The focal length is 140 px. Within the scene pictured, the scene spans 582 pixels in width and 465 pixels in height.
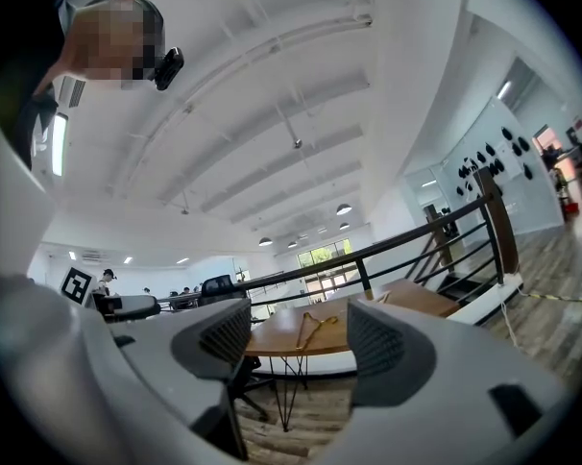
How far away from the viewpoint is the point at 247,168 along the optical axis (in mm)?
3524

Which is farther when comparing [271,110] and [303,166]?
[303,166]

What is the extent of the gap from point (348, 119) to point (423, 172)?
2.615 m

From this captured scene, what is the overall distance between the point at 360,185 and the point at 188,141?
5786 mm

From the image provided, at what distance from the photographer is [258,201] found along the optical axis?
16.827ft

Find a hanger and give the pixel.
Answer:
(310, 330)

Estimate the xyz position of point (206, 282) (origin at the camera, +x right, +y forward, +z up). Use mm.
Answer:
(-824, 1271, -497)

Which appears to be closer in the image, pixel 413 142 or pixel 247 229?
pixel 413 142

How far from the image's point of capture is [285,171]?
398.4 cm

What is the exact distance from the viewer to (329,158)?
3807 millimetres

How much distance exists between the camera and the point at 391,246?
1.023 metres

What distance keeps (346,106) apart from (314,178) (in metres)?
2.392

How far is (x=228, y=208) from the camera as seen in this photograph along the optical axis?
16.009ft

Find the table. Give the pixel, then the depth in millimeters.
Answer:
[278,344], 549 millimeters

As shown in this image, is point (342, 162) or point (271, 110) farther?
point (342, 162)

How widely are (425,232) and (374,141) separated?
9.897 feet

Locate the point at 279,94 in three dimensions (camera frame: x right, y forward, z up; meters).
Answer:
(-0.205, 1.878, 2.343)

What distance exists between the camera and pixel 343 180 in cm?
485.5

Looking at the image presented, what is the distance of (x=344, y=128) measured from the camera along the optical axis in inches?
115.70
